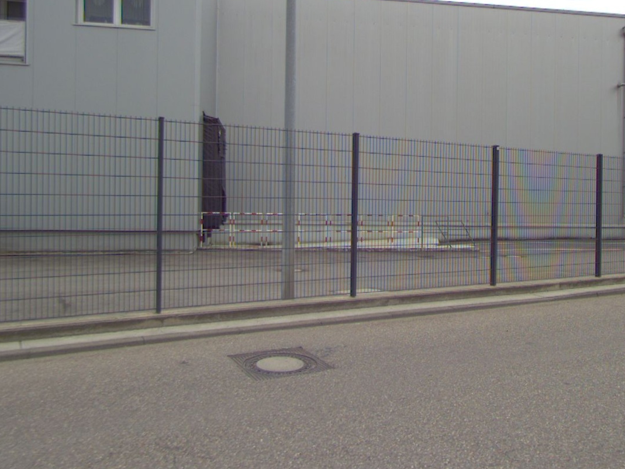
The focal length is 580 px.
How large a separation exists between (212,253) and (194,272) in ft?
13.6

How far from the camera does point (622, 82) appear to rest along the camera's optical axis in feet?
79.1

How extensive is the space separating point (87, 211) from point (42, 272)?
5394 millimetres

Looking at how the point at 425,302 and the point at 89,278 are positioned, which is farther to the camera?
the point at 89,278

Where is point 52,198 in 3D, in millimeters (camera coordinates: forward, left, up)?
(16634, 7211, 994)

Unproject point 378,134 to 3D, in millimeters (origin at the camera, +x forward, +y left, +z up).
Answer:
(23297, -2724, 3961)

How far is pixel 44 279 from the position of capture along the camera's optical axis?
10595 mm

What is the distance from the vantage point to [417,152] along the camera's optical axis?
23.6 metres

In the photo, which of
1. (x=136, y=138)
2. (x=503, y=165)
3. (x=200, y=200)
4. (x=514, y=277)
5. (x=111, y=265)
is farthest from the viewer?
(x=503, y=165)

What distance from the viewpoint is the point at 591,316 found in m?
7.26

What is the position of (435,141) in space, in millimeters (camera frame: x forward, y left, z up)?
(23548, -5184, 3737)

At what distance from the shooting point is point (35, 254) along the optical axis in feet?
50.5

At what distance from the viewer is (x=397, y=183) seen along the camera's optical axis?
23551 mm

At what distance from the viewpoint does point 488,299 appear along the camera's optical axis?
8.06m

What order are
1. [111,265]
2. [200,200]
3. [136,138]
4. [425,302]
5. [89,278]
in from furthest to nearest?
[200,200] > [136,138] > [111,265] > [89,278] > [425,302]

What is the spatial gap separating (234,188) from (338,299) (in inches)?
633

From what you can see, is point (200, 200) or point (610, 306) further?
point (200, 200)

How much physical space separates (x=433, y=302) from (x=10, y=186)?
530 inches

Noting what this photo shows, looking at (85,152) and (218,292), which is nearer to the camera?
(218,292)

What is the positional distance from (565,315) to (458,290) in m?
1.61

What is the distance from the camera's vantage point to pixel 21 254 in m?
15.3

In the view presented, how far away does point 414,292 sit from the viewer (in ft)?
26.1

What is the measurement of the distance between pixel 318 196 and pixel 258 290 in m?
14.8
